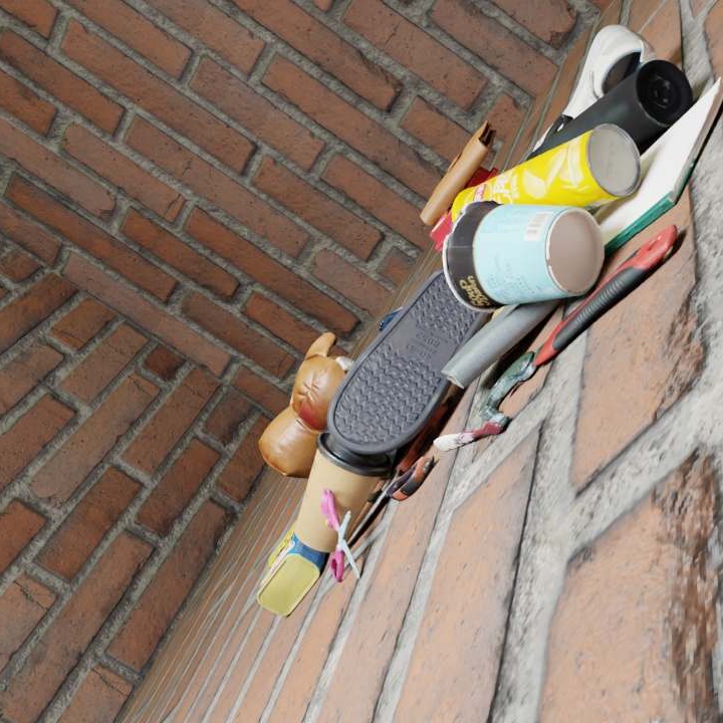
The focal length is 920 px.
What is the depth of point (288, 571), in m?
1.177
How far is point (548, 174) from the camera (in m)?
0.891
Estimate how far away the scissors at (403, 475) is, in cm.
105.7
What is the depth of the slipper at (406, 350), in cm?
108.6
